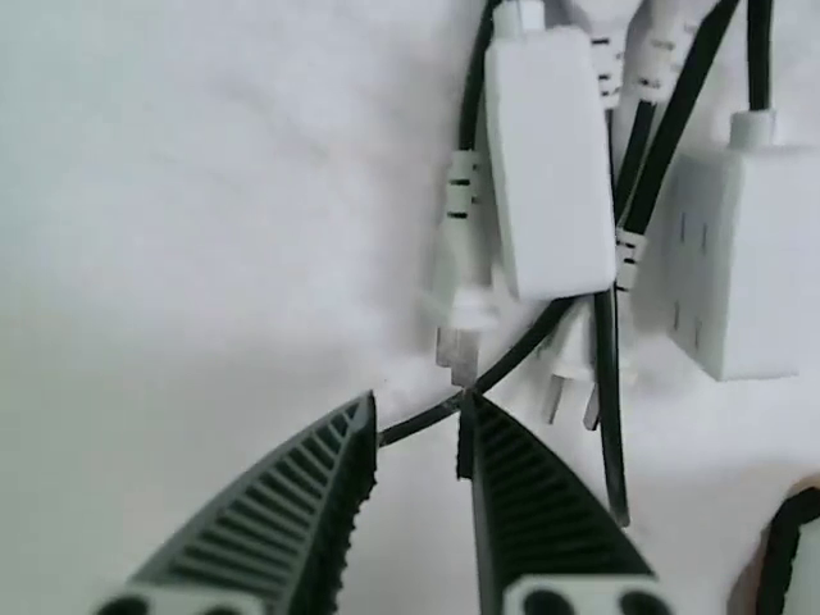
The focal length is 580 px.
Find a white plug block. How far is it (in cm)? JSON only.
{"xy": [545, 118], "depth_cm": 10.5}
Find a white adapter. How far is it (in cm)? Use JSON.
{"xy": [738, 237], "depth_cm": 11.0}
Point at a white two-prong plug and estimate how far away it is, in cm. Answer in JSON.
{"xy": [568, 355], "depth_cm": 14.4}
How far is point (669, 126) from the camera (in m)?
0.13
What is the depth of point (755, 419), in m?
0.17
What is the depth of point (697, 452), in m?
0.17
